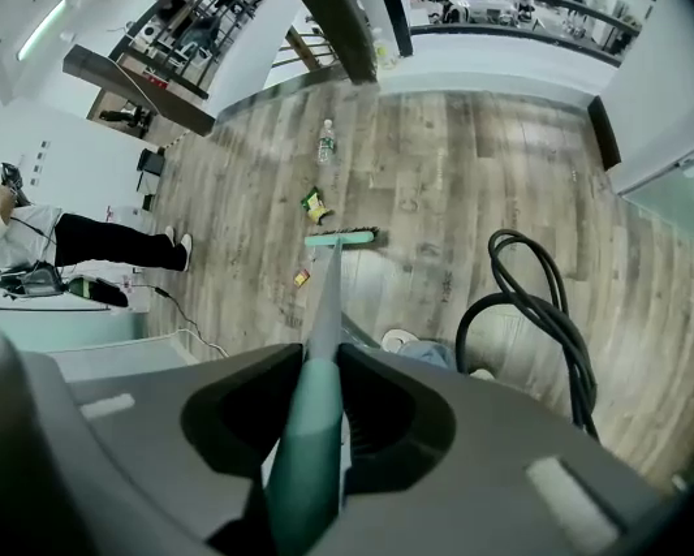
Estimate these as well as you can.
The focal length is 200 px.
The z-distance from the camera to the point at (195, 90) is 96 cm.
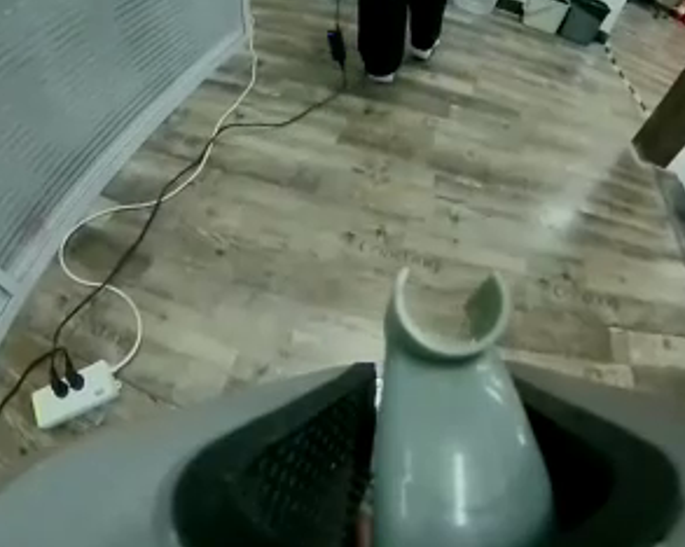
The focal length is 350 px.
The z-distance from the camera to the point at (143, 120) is 110 cm.
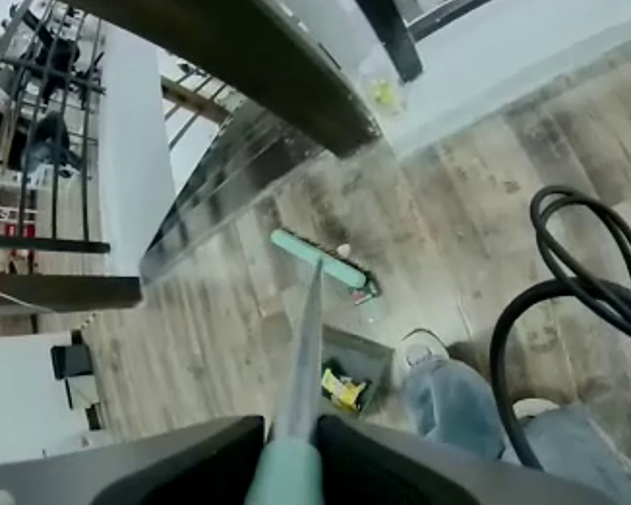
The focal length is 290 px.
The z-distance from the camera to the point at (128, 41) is 240 cm.
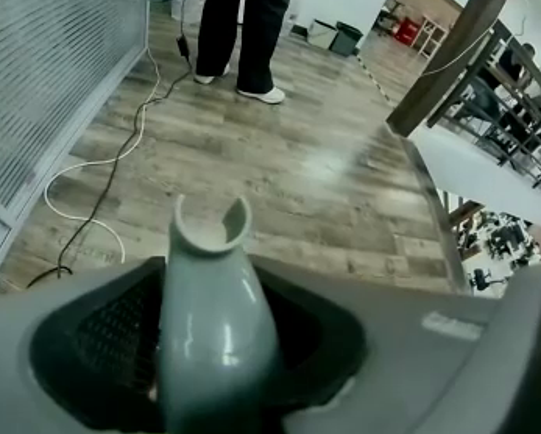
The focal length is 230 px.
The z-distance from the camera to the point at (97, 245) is 65 cm.
